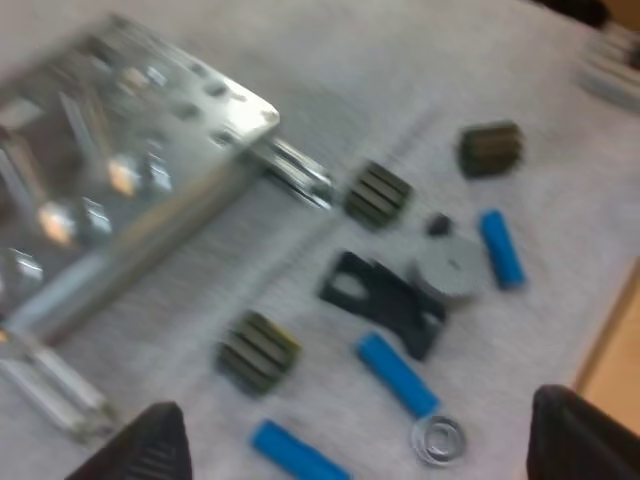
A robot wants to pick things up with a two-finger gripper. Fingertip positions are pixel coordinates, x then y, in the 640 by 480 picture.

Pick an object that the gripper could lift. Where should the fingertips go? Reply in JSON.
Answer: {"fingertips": [[448, 158], [525, 159]]}

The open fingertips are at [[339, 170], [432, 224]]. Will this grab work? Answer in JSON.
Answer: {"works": true}

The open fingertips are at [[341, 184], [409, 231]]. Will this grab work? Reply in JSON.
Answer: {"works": true}

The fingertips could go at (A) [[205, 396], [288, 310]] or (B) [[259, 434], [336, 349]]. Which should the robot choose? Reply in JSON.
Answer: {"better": "A", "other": "slips"}

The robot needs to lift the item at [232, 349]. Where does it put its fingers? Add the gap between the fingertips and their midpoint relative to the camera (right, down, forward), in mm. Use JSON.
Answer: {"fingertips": [[222, 329], [297, 391]], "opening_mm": 63, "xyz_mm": [-46, 67, 379]}

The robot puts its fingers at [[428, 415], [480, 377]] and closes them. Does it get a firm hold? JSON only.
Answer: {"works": false, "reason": "finger_hits_object"}

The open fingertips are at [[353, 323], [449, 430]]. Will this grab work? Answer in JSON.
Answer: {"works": true}

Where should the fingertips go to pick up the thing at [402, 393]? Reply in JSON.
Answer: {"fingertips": [[373, 396], [417, 359]]}

